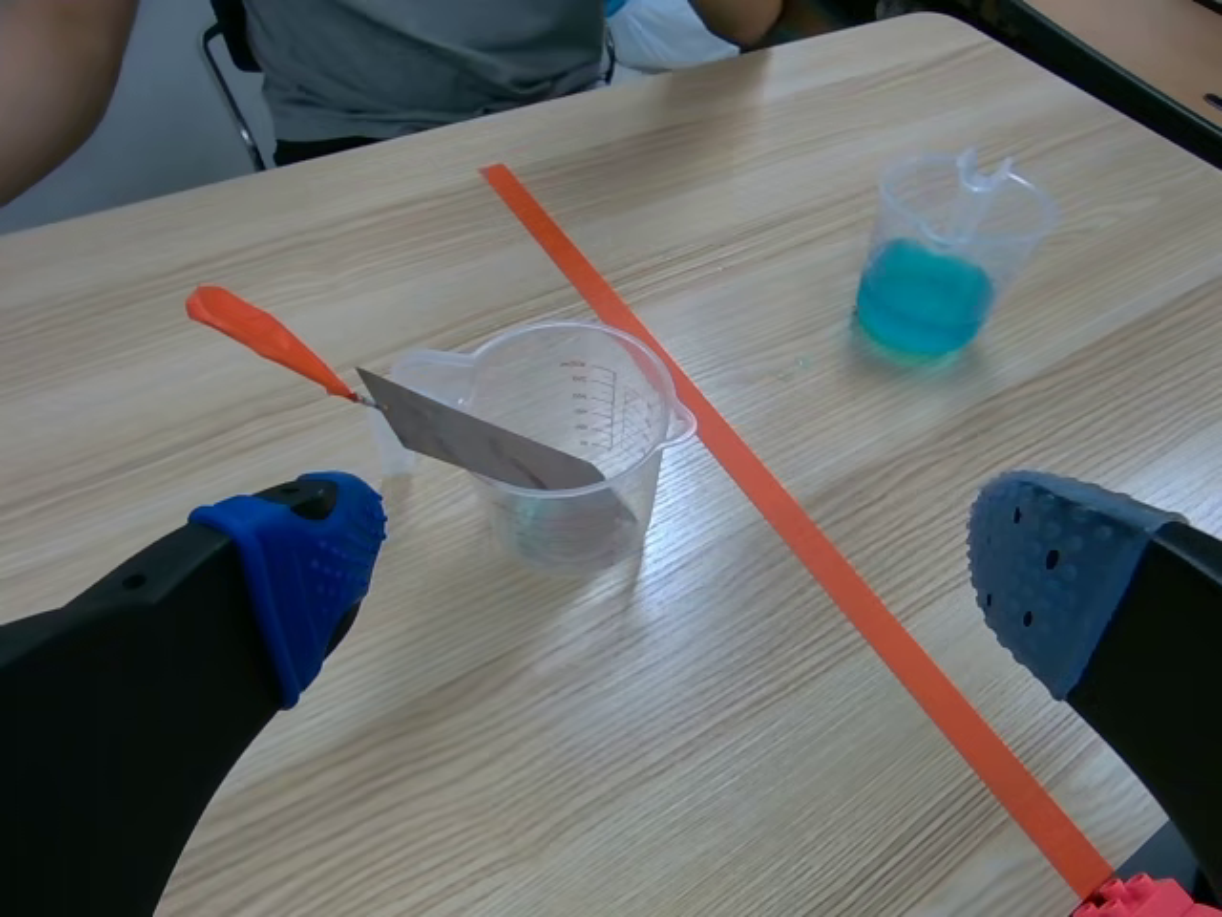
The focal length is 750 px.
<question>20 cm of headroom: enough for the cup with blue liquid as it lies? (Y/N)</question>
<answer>Y</answer>
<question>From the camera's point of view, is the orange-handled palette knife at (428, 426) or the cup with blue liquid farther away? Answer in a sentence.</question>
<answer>Ranking the cup with blue liquid and the orange-handled palette knife at (428, 426) by depth, the farther comes out as the cup with blue liquid.</answer>
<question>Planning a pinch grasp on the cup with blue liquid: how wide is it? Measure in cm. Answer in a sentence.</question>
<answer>A gripper closing on the cup with blue liquid needs an opening of about 8.4 cm.</answer>
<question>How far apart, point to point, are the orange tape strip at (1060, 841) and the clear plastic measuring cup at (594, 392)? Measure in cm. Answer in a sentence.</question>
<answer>Measured in 3D, the distance from the orange tape strip at (1060, 841) to the clear plastic measuring cup at (594, 392) is 27.2 cm.</answer>
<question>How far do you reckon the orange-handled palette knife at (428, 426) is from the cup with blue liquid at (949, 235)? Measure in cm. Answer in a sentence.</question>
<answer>A string stretched from the orange-handled palette knife at (428, 426) to the cup with blue liquid at (949, 235) would measure 29.0 cm.</answer>
